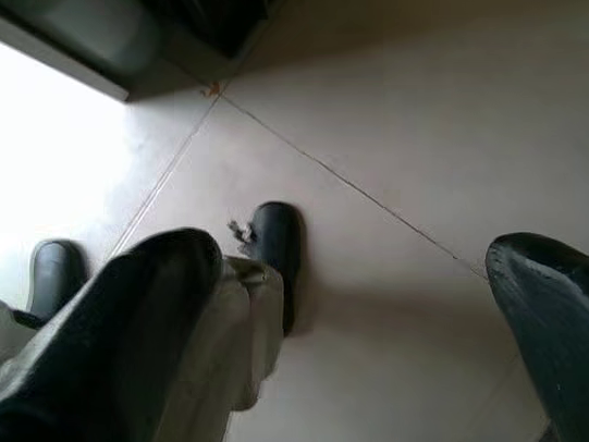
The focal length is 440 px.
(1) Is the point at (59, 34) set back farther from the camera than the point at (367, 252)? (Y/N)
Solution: N
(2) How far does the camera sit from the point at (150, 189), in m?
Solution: 0.636
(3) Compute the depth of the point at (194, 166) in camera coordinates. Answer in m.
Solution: 0.629
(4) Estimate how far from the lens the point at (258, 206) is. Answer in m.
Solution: 0.628
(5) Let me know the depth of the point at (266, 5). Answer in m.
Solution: 0.587
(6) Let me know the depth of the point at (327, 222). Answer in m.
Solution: 0.625
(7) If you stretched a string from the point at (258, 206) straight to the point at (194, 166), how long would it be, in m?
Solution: 0.108
